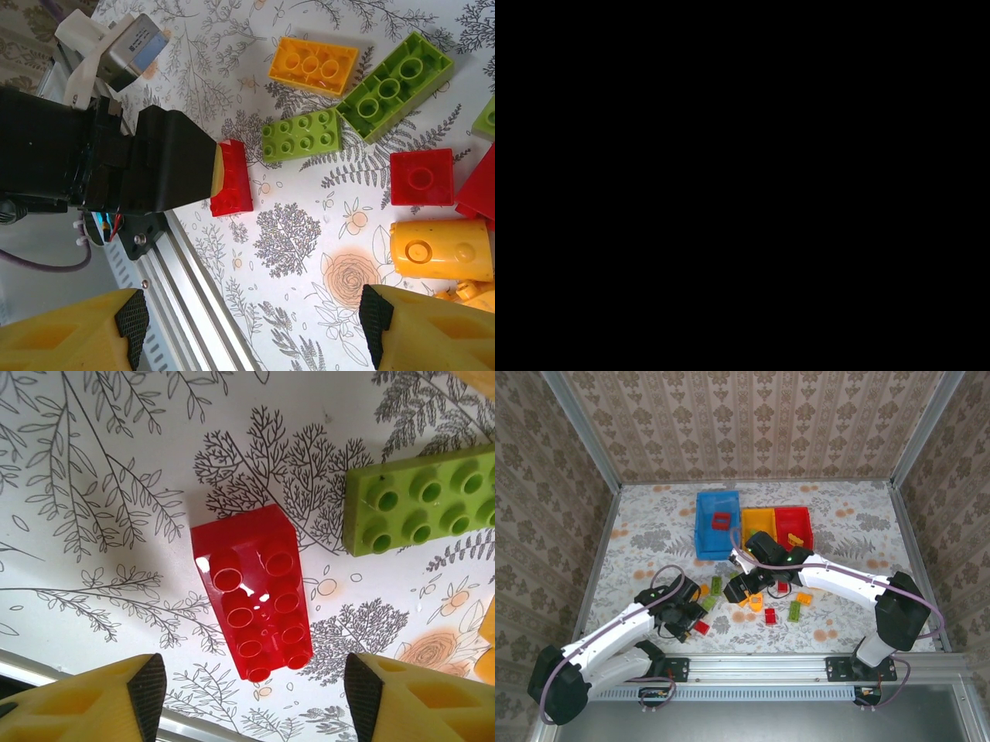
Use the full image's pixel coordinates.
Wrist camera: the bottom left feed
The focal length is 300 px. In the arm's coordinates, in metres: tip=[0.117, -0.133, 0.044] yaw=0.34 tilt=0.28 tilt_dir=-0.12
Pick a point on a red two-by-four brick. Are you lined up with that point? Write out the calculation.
Red two-by-four brick: pixel (252, 590)
Where the gripper would land: (244, 631)
Offset right in the image ~ 0.004 m
Offset up in the image ~ 0.017 m
Image right, in the arm's axes = (cos(yaw), sin(yaw)) = (cos(0.34), sin(0.34)) = (0.943, 0.333)
Image up, in the arm's axes = (-sin(yaw), cos(yaw)) = (-0.333, 0.943)
Move = offset right * image right + offset up * image up = 0.004 * (0.943, 0.333) + 0.017 * (-0.333, 0.943) = (-0.002, 0.017) m
Goal = tip + move = (0.117, -0.133) + (-0.002, 0.017) = (0.115, -0.116) m
Length of the move = sqrt((-0.002)**2 + 0.017**2) = 0.017 m
Lined up (within 0.02 m)? 0.017 < 0.02, so yes
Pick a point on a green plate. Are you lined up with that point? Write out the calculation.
Green plate: pixel (422, 498)
Where the gripper would land: (244, 631)
Offset right in the image ~ 0.065 m
Offset up in the image ~ 0.040 m
Image right, in the arm's axes = (cos(yaw), sin(yaw)) = (cos(0.34), sin(0.34)) = (0.943, 0.333)
Image up, in the arm's axes = (-sin(yaw), cos(yaw)) = (-0.333, 0.943)
Move = offset right * image right + offset up * image up = 0.065 * (0.943, 0.333) + 0.040 * (-0.333, 0.943) = (0.048, 0.059) m
Goal = tip + move = (0.117, -0.133) + (0.048, 0.059) = (0.165, -0.074) m
Length of the move = sqrt(0.048**2 + 0.059**2) = 0.076 m
Lined up (within 0.02 m)? 0.076 >= 0.02, so no
